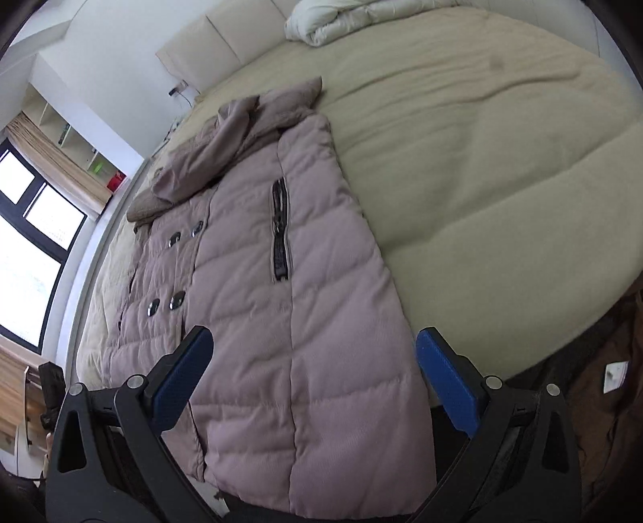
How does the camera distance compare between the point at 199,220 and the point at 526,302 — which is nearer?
the point at 526,302

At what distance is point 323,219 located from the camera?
217 mm

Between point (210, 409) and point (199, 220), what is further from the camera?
point (199, 220)

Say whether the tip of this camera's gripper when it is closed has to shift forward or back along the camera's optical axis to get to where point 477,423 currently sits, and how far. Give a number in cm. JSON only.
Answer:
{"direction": "back", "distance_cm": 8.0}

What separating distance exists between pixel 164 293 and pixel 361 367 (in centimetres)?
26.3

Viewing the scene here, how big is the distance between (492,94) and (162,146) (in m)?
2.26

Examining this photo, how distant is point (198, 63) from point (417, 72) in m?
1.95

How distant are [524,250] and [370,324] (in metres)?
0.12

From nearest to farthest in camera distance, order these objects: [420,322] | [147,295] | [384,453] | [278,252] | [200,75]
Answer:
[384,453] < [420,322] < [278,252] < [147,295] < [200,75]

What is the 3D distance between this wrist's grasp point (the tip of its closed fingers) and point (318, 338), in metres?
0.04

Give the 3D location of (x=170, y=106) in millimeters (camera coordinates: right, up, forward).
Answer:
(-1327, 1434, 1699)

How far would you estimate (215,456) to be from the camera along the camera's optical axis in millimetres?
144

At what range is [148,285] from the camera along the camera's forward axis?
316 millimetres

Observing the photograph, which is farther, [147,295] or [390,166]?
[147,295]

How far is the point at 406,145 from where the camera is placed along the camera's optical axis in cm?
23.1

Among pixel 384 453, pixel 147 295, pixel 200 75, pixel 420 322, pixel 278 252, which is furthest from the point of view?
pixel 200 75

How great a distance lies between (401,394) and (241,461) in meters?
0.12

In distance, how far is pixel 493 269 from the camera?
138mm

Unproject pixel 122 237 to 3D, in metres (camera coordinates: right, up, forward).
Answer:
(-0.579, 0.074, 0.591)

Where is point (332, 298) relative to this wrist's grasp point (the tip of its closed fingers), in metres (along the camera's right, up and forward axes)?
(0.011, 0.011, 0.045)

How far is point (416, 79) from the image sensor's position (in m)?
0.30

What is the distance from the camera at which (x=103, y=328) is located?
0.38 meters

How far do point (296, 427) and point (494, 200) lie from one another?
0.22 m

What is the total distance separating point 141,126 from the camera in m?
1.66

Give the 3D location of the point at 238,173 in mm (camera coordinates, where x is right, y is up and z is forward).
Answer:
(-111, 130, 339)

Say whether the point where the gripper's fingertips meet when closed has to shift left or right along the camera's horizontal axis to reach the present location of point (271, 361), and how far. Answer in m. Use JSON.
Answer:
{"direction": "left", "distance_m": 0.032}

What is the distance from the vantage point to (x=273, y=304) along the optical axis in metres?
0.20
